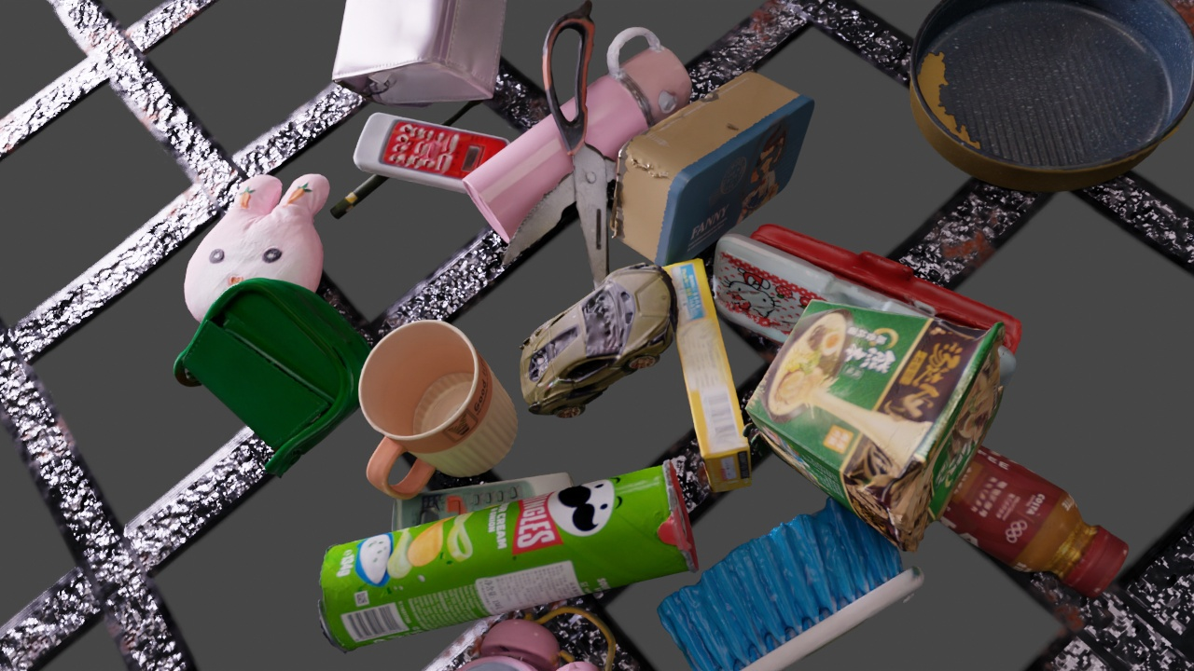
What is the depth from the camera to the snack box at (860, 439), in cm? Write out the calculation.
Edges: (1000, 322), (876, 529)
True size across the view ≈ 13.8 cm
Size in pixels = √((1000 − 876)² + (529 − 322)²) = 241 px
Focal length ≈ 860 px
Depth = focal length × true size ÷ size in pixels = 860 × 13.8 ÷ 241 = 49.2 cm
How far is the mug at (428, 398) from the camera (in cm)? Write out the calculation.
Edges: (414, 321), (414, 497)
True size across the view ≈ 12.3 cm
Size in pixels = 497 − 321 = 176 px
Depth = focal length × true size ÷ size in pixels = 860 × 12.3 ÷ 176 = 60.1 cm
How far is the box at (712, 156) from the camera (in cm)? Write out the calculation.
Edges: (617, 238), (805, 95)
True size across the view ≈ 17.0 cm
Size in pixels = √((805 − 617)² + (238 − 95)²) = 236 px
Depth = focal length × true size ÷ size in pixels = 860 × 17.0 ÷ 236 = 61.9 cm
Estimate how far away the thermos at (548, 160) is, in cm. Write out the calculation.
Edges: (476, 206), (674, 53)
True size across the view ≈ 20.3 cm
Size in pixels = √((674 − 476)² + (206 − 53)²) = 250 px
Depth = focal length × true size ÷ size in pixels = 860 × 20.3 ÷ 250 = 69.8 cm
